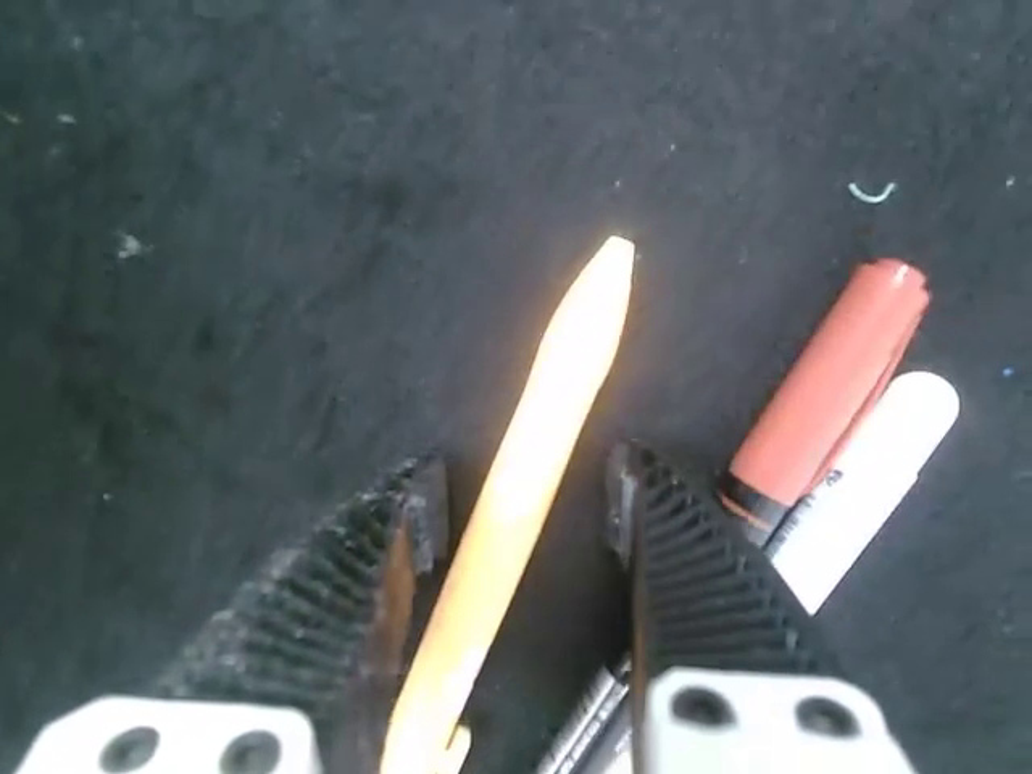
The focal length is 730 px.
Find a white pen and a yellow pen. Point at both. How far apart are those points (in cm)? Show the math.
White pen: at (871, 468), depth ~ 12.1 cm
Yellow pen: at (557, 371), depth ~ 11.2 cm
Gap across the image ~ 5.5 cm
Depth gap = 12.1 - 11.2 = 0.9 cm
Total distance = sqrt(gap across the image**2 + depth gap**2) = sqrt(5.5**2 + 0.9**2) = 5.6 cm
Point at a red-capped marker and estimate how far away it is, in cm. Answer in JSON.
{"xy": [823, 395], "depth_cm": 11.7}
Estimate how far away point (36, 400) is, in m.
0.111
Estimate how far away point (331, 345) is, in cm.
11.4
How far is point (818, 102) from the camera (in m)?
0.112
